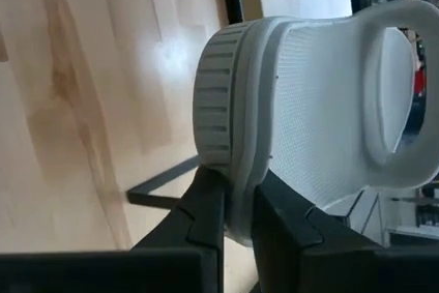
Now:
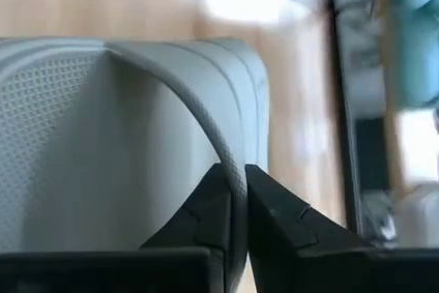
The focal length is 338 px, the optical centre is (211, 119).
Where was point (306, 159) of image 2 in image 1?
[158, 39]
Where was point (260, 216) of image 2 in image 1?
on the gripper
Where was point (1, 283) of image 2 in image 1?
on the gripper
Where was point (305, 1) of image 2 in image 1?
out of view
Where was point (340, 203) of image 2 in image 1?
hidden
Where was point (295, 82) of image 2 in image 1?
out of view
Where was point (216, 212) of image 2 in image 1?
on the gripper
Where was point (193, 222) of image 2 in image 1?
on the gripper
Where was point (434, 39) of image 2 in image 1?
out of view
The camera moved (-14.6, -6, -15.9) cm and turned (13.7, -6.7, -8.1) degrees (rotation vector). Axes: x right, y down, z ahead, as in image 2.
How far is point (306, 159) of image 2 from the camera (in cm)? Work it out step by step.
In image 1: (158, 39)
Lens distortion: small
Corrected for the turn = (158, 39) rotated by (-13.7, 6.7, 8.1) degrees = (205, 118)
Parallax in x = 205 - 306 = -101 px
Pixels from centre = 205 - 211 = -6 px
Depth = (focal length × move right - pixels from centre × move ahead) / parallax = (338 × (-14.6) - (-6) × (-15.9)) / (-101) = (-4934.8 - 95.4) / (-101) = -5030.2 / (-101) = 49.8 cm
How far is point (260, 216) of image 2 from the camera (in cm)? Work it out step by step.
In image 1: it moves with the camera, so can't triangulate
Depth by eye ≈ 7.8 cm
